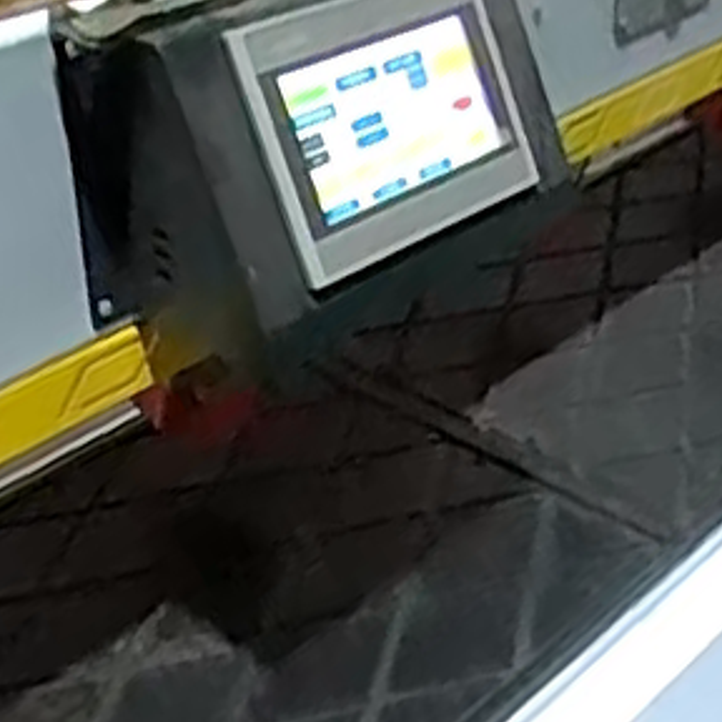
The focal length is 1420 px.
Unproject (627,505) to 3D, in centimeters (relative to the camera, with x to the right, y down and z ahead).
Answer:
(21.3, 11.5, 114.1)

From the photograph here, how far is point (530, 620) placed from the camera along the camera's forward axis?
1.033 m

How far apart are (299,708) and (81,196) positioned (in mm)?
383

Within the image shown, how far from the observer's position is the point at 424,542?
1.150m

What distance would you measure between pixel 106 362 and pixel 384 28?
0.846 feet

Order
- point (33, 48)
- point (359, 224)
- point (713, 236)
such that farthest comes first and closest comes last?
point (713, 236) → point (359, 224) → point (33, 48)

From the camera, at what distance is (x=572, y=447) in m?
1.200

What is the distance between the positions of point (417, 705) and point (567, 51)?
0.488 metres

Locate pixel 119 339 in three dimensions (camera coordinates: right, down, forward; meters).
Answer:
(-0.144, -0.013, 0.850)

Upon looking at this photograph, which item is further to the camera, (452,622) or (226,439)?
(226,439)

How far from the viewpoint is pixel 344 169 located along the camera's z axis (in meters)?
0.809

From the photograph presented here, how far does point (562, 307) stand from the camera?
4.747 ft

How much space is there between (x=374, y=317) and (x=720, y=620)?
38.5 cm

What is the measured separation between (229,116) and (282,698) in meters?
0.419

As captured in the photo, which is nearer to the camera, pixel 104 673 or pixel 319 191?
pixel 319 191

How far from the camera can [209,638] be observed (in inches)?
39.83

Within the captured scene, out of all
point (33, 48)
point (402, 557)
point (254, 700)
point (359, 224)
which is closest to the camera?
point (33, 48)

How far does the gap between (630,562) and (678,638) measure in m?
0.082

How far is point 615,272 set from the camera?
149.3 cm

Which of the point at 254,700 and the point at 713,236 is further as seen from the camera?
the point at 713,236

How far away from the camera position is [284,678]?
0.987m

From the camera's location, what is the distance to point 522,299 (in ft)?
4.607

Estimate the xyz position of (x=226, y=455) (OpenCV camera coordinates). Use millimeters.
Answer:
(-109, 76, 1173)
